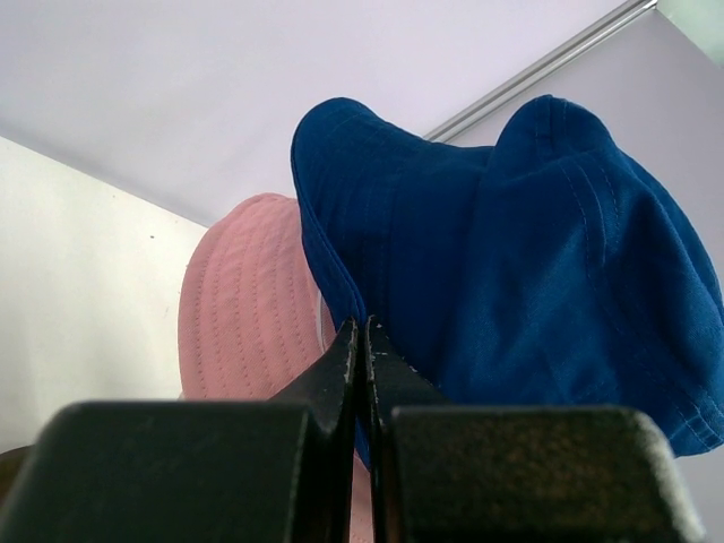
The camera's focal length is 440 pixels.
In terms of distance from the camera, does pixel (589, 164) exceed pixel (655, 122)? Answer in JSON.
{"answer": false}
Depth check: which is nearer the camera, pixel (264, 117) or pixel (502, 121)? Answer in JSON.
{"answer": "pixel (264, 117)"}
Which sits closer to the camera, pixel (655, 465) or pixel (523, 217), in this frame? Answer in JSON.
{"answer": "pixel (655, 465)"}
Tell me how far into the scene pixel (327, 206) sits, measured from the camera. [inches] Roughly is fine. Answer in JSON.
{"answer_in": 7}
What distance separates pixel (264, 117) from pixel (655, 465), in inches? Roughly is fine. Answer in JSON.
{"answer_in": 29}
